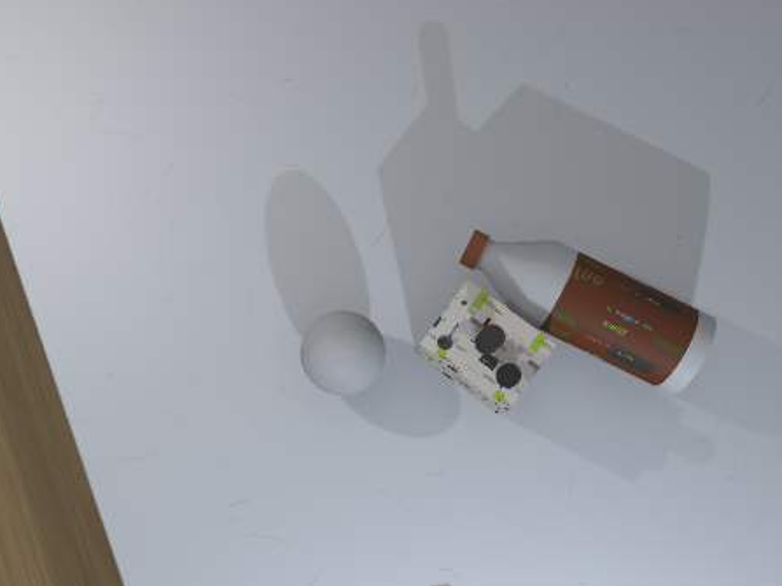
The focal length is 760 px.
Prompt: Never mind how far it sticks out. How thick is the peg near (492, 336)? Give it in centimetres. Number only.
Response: 1.8

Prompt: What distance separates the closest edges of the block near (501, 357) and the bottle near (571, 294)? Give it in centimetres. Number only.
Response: 0.7

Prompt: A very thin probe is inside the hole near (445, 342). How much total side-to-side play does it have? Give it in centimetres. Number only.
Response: 1.2

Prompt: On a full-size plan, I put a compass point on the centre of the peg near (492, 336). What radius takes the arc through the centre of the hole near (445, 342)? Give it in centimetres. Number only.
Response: 3.1

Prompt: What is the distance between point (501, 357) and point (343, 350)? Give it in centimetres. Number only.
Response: 11.7

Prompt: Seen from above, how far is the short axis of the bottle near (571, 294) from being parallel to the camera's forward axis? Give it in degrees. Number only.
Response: 26

